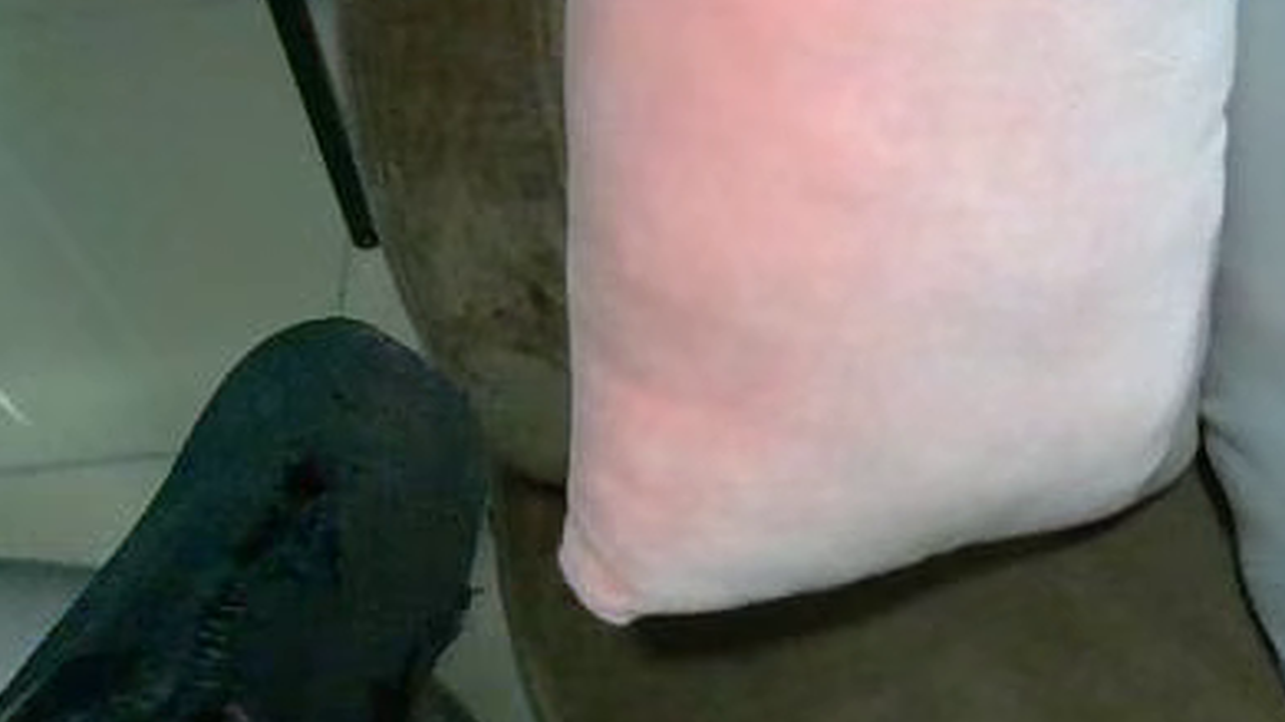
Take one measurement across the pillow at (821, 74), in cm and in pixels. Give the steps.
True span ~ 21.1 cm
Edge pixels: (568, 74), (1227, 74)
Span in the image = 1227 - 568 = 659 px
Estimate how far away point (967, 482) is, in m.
0.450
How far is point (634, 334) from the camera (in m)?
0.413
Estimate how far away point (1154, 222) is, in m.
0.440
